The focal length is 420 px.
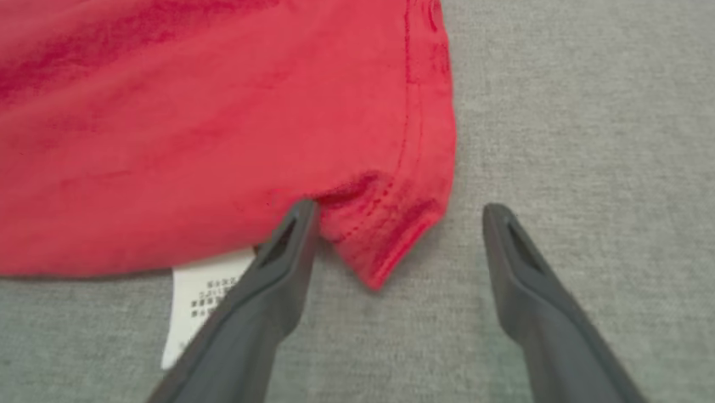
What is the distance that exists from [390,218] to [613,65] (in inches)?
4.63

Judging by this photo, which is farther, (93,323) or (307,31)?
(307,31)

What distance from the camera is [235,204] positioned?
0.414 ft

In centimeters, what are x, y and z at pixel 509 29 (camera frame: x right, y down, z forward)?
(6.7, -7.7, 17.6)

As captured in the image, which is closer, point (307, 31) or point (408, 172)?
point (408, 172)

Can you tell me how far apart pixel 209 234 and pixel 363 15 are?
0.418ft

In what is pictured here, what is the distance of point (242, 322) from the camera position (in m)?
0.076

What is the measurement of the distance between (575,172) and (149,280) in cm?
13.1

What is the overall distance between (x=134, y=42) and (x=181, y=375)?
0.173 meters

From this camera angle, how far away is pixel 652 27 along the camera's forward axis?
0.168 metres

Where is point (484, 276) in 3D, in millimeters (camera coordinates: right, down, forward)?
(34, 20, 110)

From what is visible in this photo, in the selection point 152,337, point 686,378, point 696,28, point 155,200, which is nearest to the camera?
point 686,378

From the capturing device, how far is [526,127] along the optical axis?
13.9 centimetres

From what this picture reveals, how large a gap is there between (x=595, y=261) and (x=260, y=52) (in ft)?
0.503

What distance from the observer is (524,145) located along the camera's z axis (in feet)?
0.439

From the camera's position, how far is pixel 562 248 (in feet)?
0.363

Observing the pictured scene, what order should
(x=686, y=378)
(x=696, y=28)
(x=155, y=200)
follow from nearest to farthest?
(x=686, y=378) → (x=155, y=200) → (x=696, y=28)

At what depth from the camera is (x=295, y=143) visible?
14.5 cm

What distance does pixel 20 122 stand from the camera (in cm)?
16.2

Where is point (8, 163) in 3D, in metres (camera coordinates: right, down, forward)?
(-0.120, -0.013, 0.154)

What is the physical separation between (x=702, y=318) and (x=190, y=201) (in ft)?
0.473

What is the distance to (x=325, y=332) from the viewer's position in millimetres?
108

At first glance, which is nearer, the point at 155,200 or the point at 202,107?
the point at 155,200
